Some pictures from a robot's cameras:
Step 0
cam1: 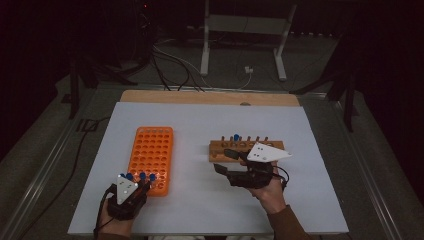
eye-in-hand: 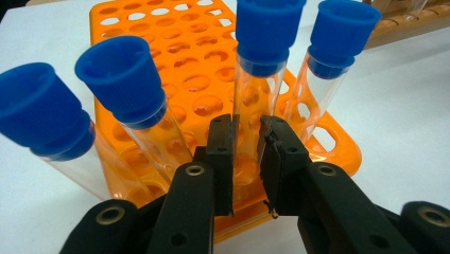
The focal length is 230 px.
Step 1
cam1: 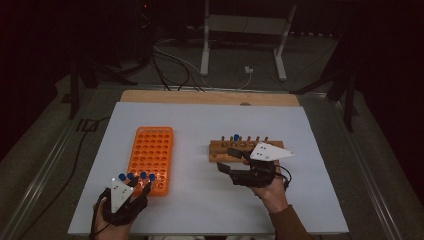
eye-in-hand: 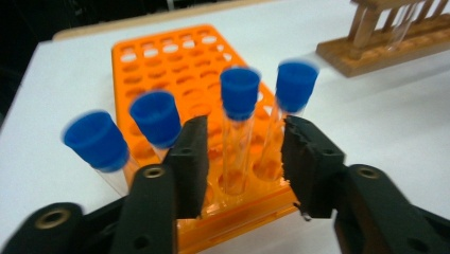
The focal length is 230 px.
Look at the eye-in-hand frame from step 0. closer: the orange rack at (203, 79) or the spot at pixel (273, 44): The spot at pixel (273, 44)
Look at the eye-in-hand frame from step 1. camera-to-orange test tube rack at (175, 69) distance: 227 mm
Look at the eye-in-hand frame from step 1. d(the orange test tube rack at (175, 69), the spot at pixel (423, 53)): 317 mm
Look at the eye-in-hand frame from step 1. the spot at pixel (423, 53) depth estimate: 298 mm
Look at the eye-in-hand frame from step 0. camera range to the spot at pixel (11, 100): 47 mm
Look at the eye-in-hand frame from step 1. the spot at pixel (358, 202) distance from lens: 60 mm
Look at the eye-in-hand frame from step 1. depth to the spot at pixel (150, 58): 240 mm
